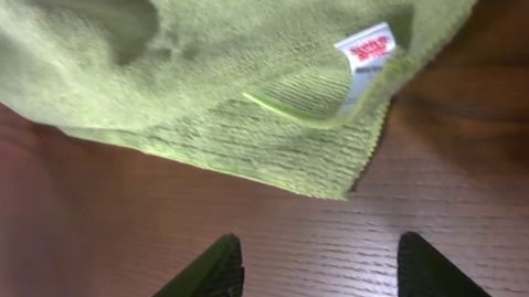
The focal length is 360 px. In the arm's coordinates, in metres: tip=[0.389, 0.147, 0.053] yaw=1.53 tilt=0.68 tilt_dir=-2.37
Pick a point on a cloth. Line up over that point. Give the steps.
Cloth: at (241, 66)
Going straight down, the gripper lands at: (391, 218)
Offset right in the image ≈ -0.064 m
Offset up in the image ≈ 0.065 m
Image right, in the arm's axes = (cos(yaw), sin(yaw)) = (cos(1.53), sin(1.53)) = (0.041, 0.999)
Image up, in the arm's axes = (-sin(yaw), cos(yaw)) = (-0.999, 0.041)
Move = offset right × image right + offset up × image up = -0.064 × (0.041, 0.999) + 0.065 × (-0.999, 0.041) = (-0.068, -0.061) m
Target = tip + move = (0.389, 0.147) + (-0.068, -0.061) = (0.321, 0.086) m
Distance to move = √((-0.068)² + (-0.061)²) = 0.091 m
Lined up before moving (within 0.02 m)? 0.091 ≥ 0.02, so no
